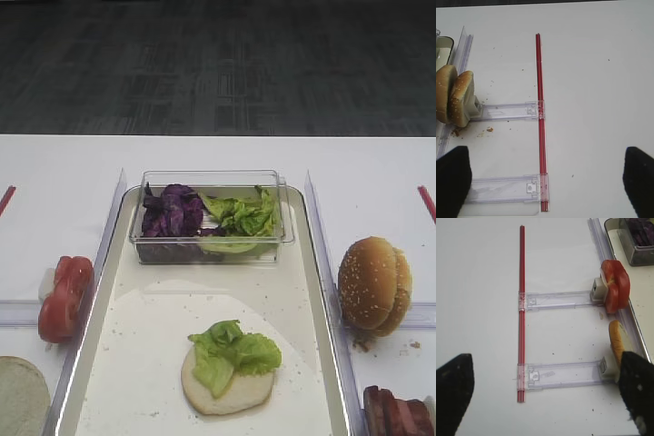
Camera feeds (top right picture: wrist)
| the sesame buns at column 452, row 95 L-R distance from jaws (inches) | left 5.4 |
